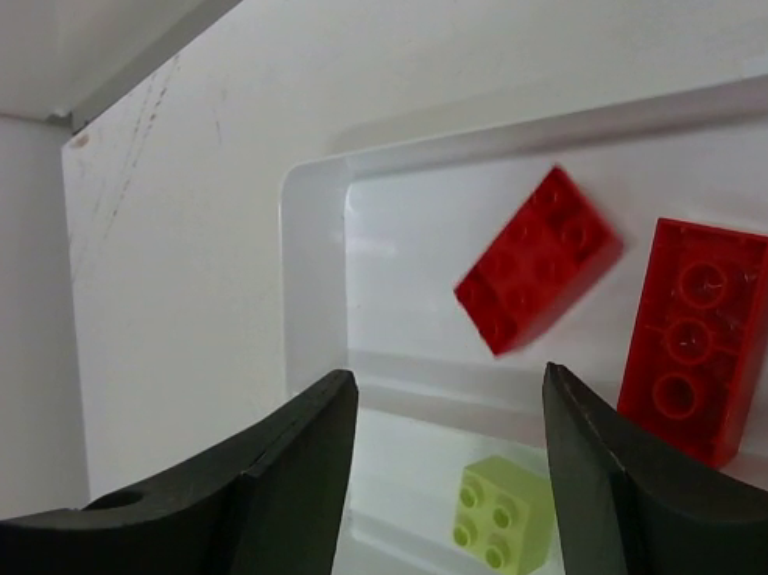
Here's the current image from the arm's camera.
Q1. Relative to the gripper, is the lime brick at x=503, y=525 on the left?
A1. no

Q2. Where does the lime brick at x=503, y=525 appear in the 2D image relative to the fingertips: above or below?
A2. below

